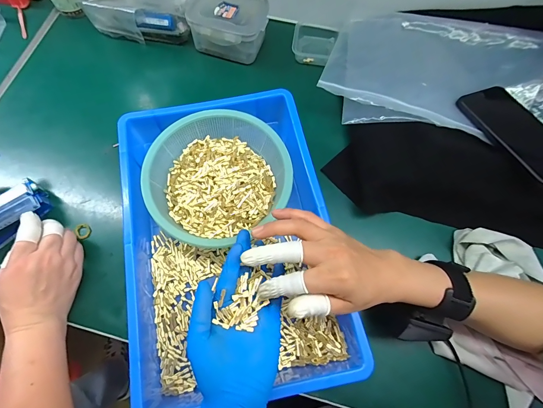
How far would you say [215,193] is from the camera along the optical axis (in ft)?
1.183

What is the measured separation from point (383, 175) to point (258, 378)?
0.321 metres

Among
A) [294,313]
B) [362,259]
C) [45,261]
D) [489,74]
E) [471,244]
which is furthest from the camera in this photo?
[489,74]

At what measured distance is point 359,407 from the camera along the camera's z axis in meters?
0.353

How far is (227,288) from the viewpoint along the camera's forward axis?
28.3cm

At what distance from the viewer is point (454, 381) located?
0.364m

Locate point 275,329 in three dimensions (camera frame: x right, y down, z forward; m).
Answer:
(0.002, 0.125, 0.292)

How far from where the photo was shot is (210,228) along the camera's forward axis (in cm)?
35.3

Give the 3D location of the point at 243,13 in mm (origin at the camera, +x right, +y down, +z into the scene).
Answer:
(-47, -311, 459)

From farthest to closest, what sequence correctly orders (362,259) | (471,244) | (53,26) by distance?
(53,26) > (471,244) > (362,259)

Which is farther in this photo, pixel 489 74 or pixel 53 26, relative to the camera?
pixel 53 26

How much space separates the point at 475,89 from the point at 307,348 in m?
0.432

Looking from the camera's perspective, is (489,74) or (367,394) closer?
(367,394)

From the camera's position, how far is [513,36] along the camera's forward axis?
1.503ft

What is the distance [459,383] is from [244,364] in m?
0.275

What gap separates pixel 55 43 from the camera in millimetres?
494

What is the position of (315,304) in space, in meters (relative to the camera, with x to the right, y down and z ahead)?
(0.038, 0.090, 0.265)

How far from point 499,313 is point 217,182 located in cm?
34.1

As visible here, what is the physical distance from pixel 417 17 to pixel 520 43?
15.4 centimetres

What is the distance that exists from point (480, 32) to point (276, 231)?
0.459 m

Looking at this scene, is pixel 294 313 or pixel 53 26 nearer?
pixel 294 313

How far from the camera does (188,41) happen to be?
51.0 cm

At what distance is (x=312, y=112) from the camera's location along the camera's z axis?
0.489 metres
